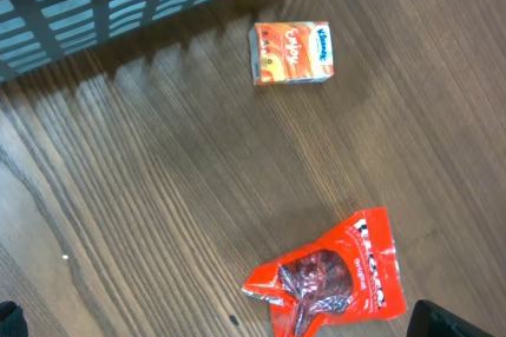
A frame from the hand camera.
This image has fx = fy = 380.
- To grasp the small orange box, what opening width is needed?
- 5.3 cm
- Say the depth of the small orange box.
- 34.6 cm
